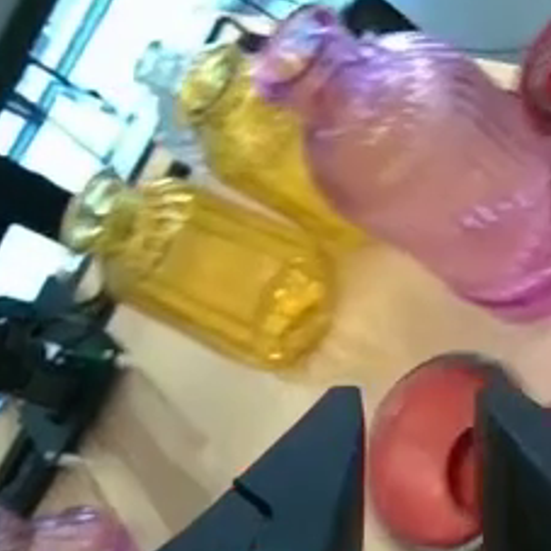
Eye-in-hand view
- Tell me if the yellow vase at (212, 265) is wider than 1 inch. Answer yes or no.
- Yes
- Length of the yellow vase at (212, 265) (longest side)? Answer in a sentence.
- Judging from the image, the yellow vase at (212, 265) is about 4.6 inches long.
- For the log: distance between the taller pink vase at (428, 151) and the yellow vase at (212, 265)? Answer in a sentence.
- Taking depth into account, the taller pink vase at (428, 151) and the yellow vase at (212, 265) are 4.8 inches apart.
- I want to know how far the yellow vase at (212, 265) is from the camera. Answer in a sentence.
- Relative to the camera, the yellow vase at (212, 265) sits at a depth of 12.1 inches.
